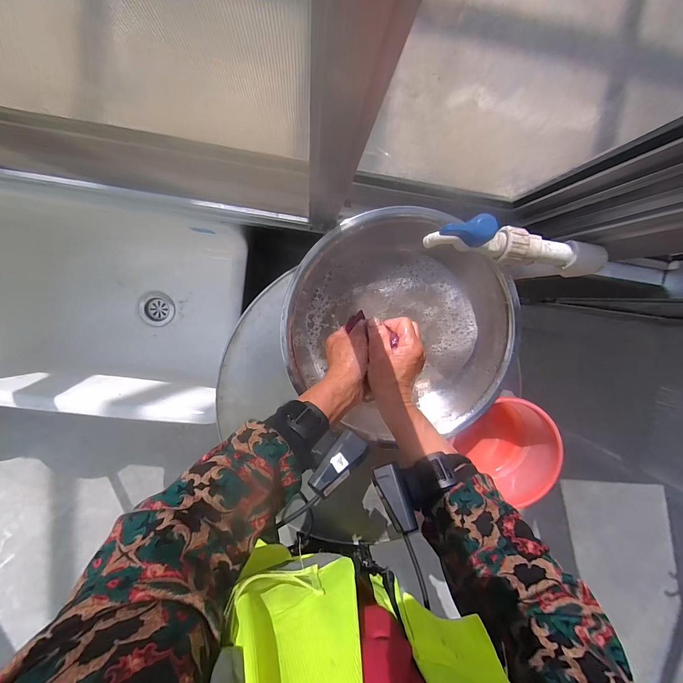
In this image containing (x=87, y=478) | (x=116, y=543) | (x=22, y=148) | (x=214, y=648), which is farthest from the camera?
(x=87, y=478)

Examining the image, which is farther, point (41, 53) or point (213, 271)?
point (41, 53)

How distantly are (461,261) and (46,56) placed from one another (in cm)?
169.0

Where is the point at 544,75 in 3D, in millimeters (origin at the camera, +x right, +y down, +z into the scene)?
(749, -981, 1169)

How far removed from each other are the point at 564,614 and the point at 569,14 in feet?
5.767

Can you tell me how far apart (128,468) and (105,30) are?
4.516ft

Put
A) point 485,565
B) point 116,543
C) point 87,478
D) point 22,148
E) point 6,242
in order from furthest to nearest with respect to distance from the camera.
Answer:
point 87,478, point 6,242, point 22,148, point 485,565, point 116,543

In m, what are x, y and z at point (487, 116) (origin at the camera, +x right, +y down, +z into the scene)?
(0.537, -0.826, 1.162)

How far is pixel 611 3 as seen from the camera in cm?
111.5

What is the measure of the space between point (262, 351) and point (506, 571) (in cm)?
40.8

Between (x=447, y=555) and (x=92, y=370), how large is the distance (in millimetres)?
849

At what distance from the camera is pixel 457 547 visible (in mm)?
303

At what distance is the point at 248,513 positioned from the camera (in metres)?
0.262

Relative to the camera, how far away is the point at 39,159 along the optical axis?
345 millimetres

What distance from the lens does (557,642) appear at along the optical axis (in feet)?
0.743

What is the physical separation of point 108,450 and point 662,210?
139.8 cm

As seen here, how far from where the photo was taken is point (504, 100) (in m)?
1.175

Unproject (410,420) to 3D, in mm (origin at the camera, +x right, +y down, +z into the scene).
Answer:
(78, 90, 359)

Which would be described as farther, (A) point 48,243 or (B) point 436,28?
(B) point 436,28

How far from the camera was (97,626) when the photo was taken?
0.170m

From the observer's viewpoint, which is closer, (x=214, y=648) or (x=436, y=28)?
(x=214, y=648)

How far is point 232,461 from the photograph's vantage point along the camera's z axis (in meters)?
0.277

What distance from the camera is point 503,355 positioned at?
1.555 ft
